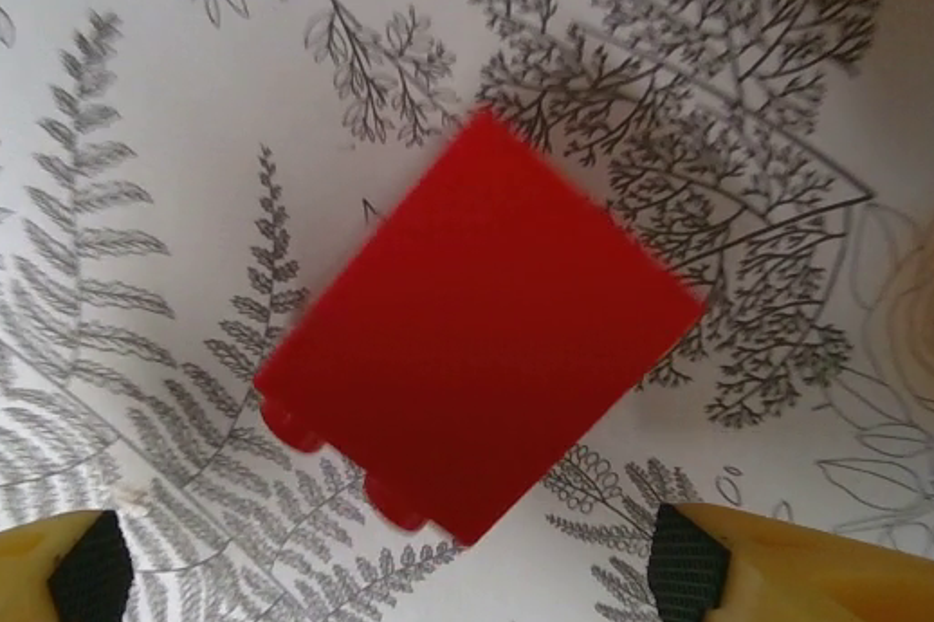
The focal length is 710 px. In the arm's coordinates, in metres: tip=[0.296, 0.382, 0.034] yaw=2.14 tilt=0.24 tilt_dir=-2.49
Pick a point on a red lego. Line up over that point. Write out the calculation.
Red lego: at (498, 312)
Spot straight below the gripper: (391, 471)
Error right in the image: about 0.012 m
Error up in the image: about 0.034 m
Image right, in the arm's axes = (cos(yaw), sin(yaw)) = (cos(2.14), sin(2.14)) = (-0.539, 0.842)
Image up, in the arm's axes = (-sin(yaw), cos(yaw)) = (-0.842, -0.539)
Move = error right * image right + error up * image up = 0.012 * (-0.539, 0.842) + 0.034 * (-0.842, -0.539) = (-0.035, -0.008) m
Goal = tip + move = (0.296, 0.382) + (-0.035, -0.008) = (0.261, 0.374) m
Distance to move = sqrt((-0.035)^2 + (-0.008)^2) = 0.036 m
Lined up already (within 0.02 m)? 0.036 >= 0.02, so no
